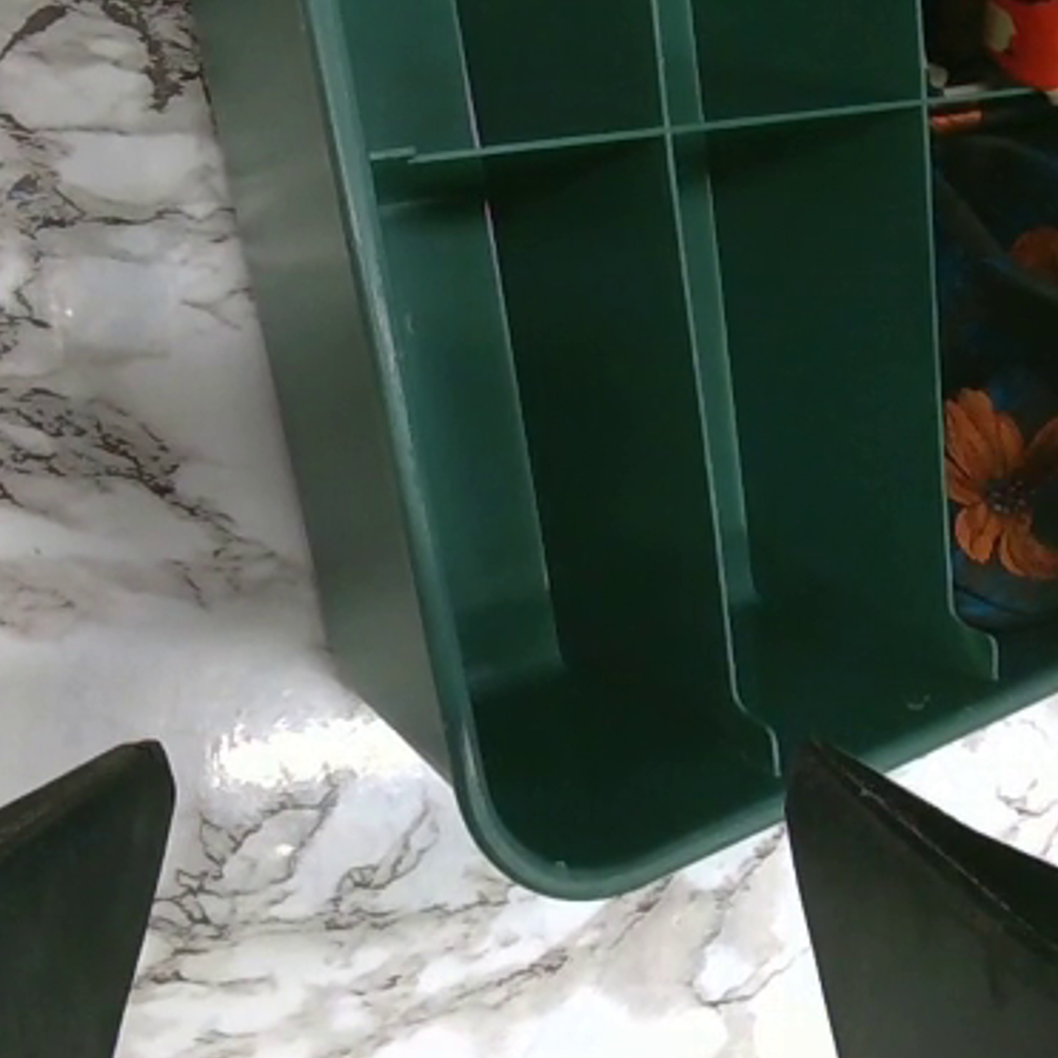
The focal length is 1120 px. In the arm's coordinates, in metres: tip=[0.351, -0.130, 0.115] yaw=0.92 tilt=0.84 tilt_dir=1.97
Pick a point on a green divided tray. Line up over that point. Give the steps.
Green divided tray: pixel (583, 189)
Where the gripper would land: (413, 737)
Offset right in the picture ~ 0.051 m
Offset up in the picture ~ 0.089 m
Picture right, in the arm's axes = (cos(yaw), sin(yaw)) = (cos(0.92), sin(0.92)) = (0.606, 0.796)
Picture up, in the arm's axes = (-sin(yaw), cos(yaw)) = (-0.796, 0.606)
Move = offset right * picture right + offset up * picture up = 0.051 * (0.606, 0.796) + 0.089 * (-0.796, 0.606) = (-0.040, 0.095) m
Goal = tip + move = (0.351, -0.130) + (-0.040, 0.095) = (0.311, -0.035) m
Length of the move = sqrt((-0.040)**2 + 0.095**2) = 0.103 m
Lined up already (within 0.02 m)? 0.103 >= 0.02, so no
